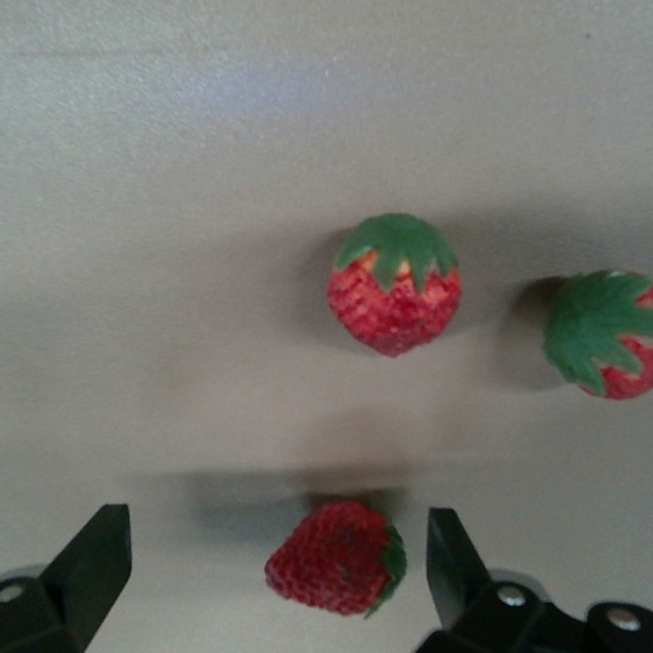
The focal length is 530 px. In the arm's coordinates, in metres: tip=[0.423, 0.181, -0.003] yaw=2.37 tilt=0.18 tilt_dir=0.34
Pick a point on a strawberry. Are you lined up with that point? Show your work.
Strawberry: at (395, 282)
Where the gripper would land: (284, 520)
Gap right in the image ≈ 0.029 m
Gap up in the image ≈ 0.080 m
Image right, in the arm's axes = (cos(yaw), sin(yaw)) = (cos(2.37), sin(2.37)) = (-0.717, 0.697)
Image up, in the arm's axes = (-sin(yaw), cos(yaw)) = (-0.697, -0.717)
Move = gap right × image right + gap up × image up = 0.029 × (-0.717, 0.697) + 0.080 × (-0.697, -0.717) = (-0.077, -0.037) m
New position = tip + move = (0.423, 0.181) + (-0.077, -0.037) = (0.346, 0.144) m
Length of the move = √((-0.077)² + (-0.037)²) = 0.085 m
Lined up (within 0.02 m)? 0.085 ≥ 0.02, so no
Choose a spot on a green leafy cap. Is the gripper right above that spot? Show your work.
Green leafy cap: at (402, 237)
Where the gripper would land: (284, 520)
Gap right in the image ≈ 0.032 m
Gap up in the image ≈ 0.089 m
Image right, in the arm's axes = (cos(yaw), sin(yaw)) = (cos(2.37), sin(2.37)) = (-0.717, 0.697)
Image up, in the arm's axes = (-sin(yaw), cos(yaw)) = (-0.697, -0.717)
Move = gap right × image right + gap up × image up = 0.032 × (-0.717, 0.697) + 0.089 × (-0.697, -0.717) = (-0.085, -0.042) m
New position = tip + move = (0.423, 0.181) + (-0.085, -0.042) = (0.338, 0.139) m
Length of the move = √((-0.085)² + (-0.042)²) = 0.095 m
Lined up (within 0.02 m)? 0.095 ≥ 0.02, so no
